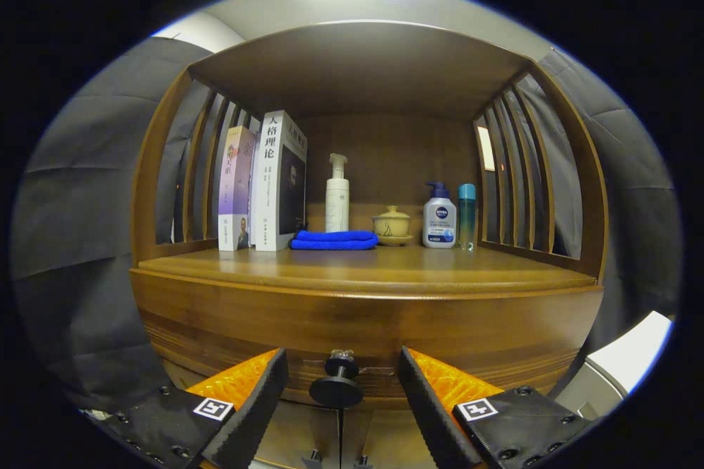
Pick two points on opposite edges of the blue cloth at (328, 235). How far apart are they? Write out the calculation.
True size ~ 12.4 cm
Endpoints: (296, 235), (376, 236)
Size in the image = sqrt((376 - 296)**2 + (236 - 235)**2) = 80 px
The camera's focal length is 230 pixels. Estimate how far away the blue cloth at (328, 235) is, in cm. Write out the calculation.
Depth = focal length * true size / size in the image = 230 * 12.4 / 80 = 35.6 cm
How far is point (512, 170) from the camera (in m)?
0.296
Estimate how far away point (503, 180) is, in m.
0.342
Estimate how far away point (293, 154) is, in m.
0.361
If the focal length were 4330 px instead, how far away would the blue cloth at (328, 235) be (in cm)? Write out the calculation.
Depth = focal length * true size / size in the image = 4330 * 12.4 / 80 = 671.1 cm
